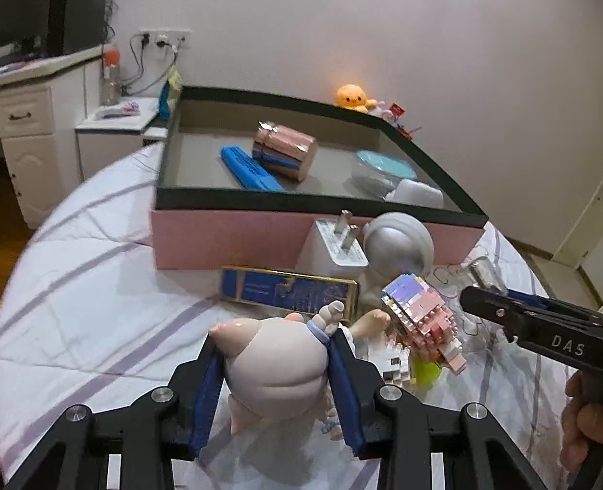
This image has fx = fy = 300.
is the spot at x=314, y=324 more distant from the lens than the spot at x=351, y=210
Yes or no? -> No
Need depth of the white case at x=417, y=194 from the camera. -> 9in
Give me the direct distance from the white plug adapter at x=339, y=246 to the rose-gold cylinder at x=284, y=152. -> 5in
